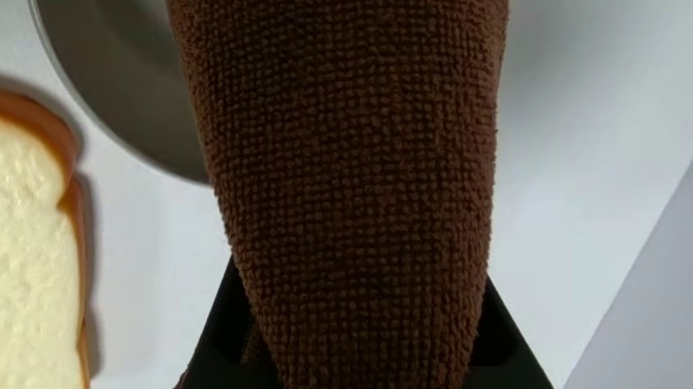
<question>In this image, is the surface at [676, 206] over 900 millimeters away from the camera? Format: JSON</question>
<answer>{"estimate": false}</answer>
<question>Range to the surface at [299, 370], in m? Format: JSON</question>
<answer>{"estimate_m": 0.072}</answer>
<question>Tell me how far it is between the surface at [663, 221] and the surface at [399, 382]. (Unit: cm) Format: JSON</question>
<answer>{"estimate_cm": 37.0}</answer>
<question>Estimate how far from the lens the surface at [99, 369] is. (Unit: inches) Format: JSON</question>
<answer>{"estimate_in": 9.6}</answer>
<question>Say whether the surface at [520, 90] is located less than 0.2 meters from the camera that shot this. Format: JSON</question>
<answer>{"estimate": false}</answer>
